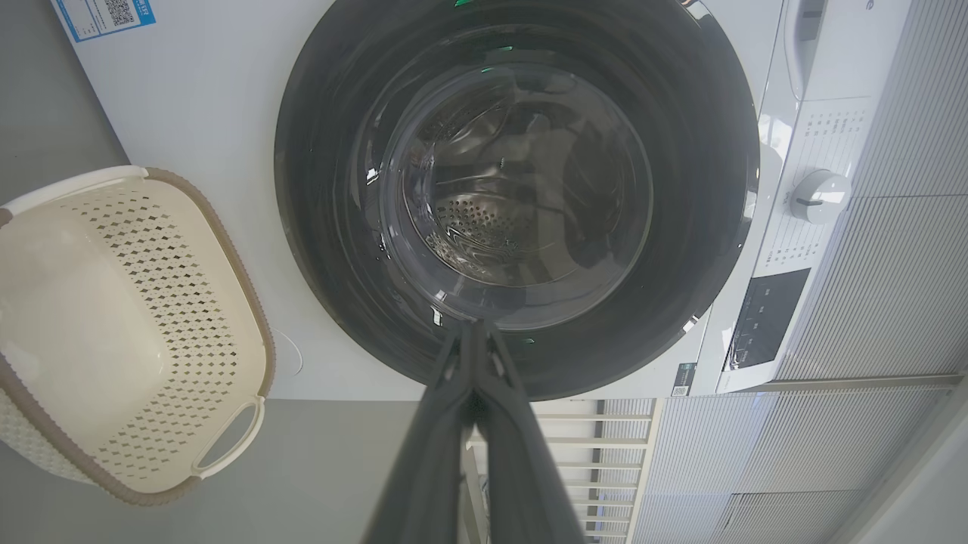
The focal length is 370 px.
Q1. What width must the gripper clear to close on the white dial?
A1. 0.052 m

Q2. The white dial @ x=821, y=193 from the basket @ x=136, y=341, distance?
A2. 0.767 m

Q3. Need the closer of the basket and the white dial to the camera.
A3. the white dial

